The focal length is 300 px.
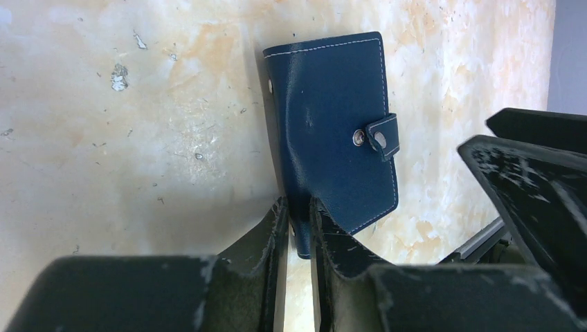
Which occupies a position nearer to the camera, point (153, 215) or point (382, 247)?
point (153, 215)

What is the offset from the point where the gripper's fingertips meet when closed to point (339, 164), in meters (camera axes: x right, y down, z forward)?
(0.021, -0.020, 0.005)

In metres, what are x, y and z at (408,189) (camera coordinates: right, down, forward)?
(0.085, 0.018, 0.231)

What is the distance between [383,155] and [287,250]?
0.072 metres

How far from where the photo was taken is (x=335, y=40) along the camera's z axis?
14.0 centimetres

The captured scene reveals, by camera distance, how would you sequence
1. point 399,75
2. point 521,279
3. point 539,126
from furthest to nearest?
point 399,75
point 539,126
point 521,279

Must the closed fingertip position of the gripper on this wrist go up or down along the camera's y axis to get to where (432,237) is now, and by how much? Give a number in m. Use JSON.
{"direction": "down", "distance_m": 0.044}

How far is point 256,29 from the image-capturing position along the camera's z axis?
5.31 inches

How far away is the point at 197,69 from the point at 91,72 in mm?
36

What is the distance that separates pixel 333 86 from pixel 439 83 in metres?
0.144

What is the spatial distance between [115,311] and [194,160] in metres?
0.098

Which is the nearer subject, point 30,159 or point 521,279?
point 521,279

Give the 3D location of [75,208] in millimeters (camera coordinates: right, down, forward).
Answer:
(-74, 14, 99)

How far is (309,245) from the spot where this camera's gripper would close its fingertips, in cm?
2.3

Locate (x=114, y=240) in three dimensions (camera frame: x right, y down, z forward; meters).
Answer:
(-0.066, 0.027, 0.107)

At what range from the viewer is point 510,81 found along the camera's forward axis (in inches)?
13.84

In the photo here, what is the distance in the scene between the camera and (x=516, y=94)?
370 mm

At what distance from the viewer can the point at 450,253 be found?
293mm

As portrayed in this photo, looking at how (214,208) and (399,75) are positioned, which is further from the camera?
(399,75)

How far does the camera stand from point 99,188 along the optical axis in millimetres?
102

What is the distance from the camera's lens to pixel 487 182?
131 millimetres

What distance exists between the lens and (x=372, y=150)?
16.5cm

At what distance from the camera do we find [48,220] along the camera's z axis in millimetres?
95

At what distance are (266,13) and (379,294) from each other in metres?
0.136

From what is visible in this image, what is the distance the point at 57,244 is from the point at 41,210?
0.48 inches

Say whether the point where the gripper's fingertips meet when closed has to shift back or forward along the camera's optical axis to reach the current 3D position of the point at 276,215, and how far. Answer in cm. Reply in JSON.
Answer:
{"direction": "back", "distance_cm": 3.4}

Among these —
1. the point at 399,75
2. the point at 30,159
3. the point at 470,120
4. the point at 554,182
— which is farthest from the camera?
the point at 470,120
